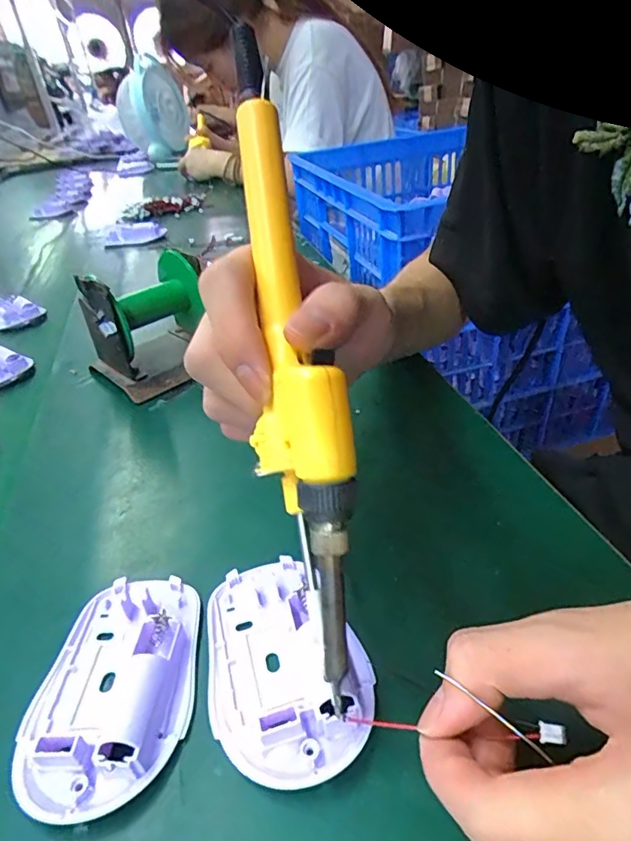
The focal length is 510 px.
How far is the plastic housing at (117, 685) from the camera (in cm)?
20.5
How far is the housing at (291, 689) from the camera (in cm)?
20.9
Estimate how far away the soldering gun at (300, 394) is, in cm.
18.4
